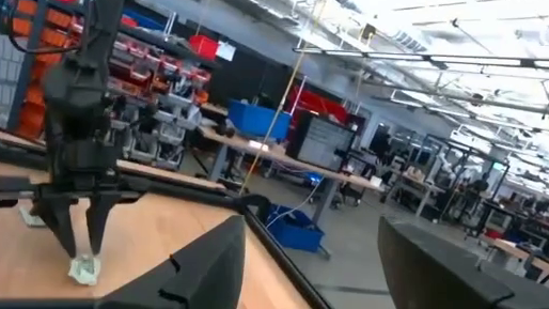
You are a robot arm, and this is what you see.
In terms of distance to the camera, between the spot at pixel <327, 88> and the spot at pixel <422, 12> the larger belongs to the spot at pixel <327, 88>.
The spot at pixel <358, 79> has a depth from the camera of 5.25m.
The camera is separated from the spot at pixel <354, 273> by 2.94m.
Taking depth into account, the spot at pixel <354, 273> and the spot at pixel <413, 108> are 3.18m apart.
